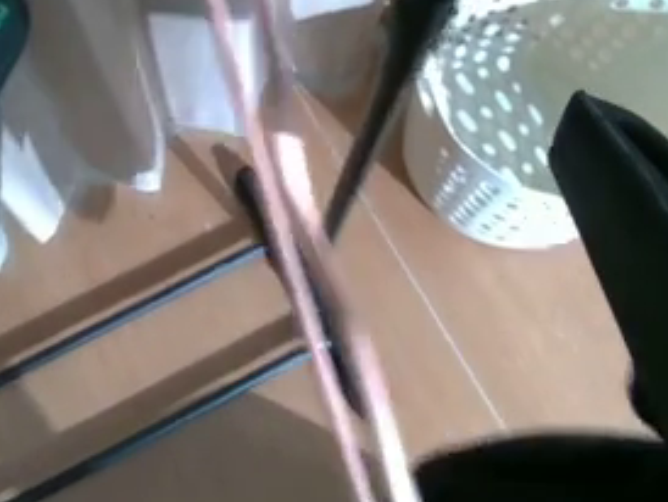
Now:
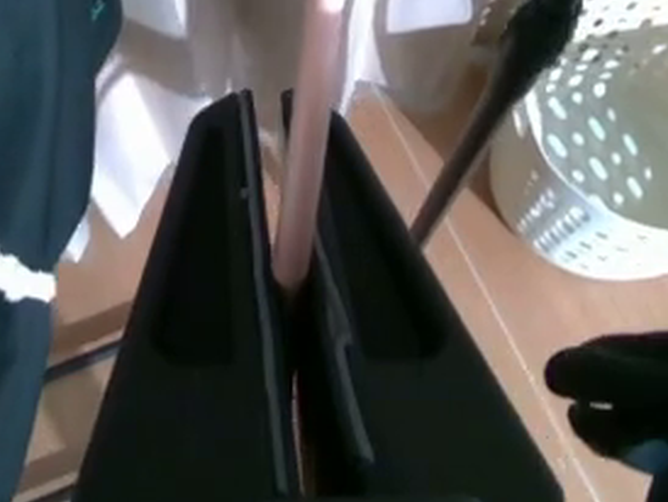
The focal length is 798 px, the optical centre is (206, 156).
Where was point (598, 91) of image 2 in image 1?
[502, 65]
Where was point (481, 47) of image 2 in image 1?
[382, 27]
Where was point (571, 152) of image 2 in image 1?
[481, 126]
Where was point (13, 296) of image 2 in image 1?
out of view
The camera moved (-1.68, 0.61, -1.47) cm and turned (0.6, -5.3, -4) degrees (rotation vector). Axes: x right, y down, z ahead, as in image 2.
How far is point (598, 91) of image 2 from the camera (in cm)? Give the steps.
Match in image 1: (502, 65)
Lens distortion: small
Without the rotation = (502, 65) rotated by (-0.6, 5.3, 4) degrees = (594, 94)
Disparity in x = 594 - 598 = -4 px, too small to triangulate
Estimated depth ≈ 124.2 cm
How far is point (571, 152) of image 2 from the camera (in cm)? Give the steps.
Match in image 1: (481, 126)
Lens distortion: small
Without the rotation = (481, 126) rotated by (-0.6, 5.3, 4) degrees = (568, 156)
Disparity in y = 156 - 152 = 4 px, too small to triangulate
Estimated depth ≈ 123.5 cm
